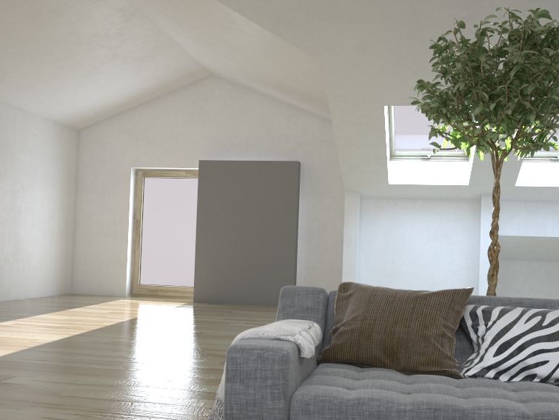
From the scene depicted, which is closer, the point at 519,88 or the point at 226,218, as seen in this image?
the point at 519,88

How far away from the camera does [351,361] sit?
2.49 metres

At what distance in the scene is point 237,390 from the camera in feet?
6.62

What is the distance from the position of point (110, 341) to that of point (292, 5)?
3.40 meters

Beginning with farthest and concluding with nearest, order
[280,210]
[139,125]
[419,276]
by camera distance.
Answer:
[139,125] > [280,210] > [419,276]

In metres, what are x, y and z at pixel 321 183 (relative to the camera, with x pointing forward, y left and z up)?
(10.36, -0.67, 0.42)

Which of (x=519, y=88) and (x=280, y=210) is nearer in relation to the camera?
(x=519, y=88)

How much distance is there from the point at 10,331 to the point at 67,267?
4.94 metres

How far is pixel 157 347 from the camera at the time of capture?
545 cm

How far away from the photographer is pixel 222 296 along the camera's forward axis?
10231 millimetres

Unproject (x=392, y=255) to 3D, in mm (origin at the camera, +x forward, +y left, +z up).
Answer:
(9223, -1597, -649)

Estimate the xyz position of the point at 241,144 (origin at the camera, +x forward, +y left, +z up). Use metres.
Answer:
(10.67, 0.61, 1.06)

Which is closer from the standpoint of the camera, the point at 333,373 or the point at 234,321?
the point at 333,373

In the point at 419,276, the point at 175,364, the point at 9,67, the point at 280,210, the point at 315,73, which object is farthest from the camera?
the point at 280,210

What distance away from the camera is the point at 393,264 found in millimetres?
9213

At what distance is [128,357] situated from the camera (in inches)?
194

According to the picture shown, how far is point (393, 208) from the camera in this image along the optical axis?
9.27m

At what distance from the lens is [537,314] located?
95.8 inches

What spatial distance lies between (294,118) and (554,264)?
4515mm

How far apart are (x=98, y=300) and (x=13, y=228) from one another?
1.61 metres

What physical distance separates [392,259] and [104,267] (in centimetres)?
487

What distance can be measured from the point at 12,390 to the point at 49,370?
0.63 metres

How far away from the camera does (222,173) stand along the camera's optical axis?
1038 cm
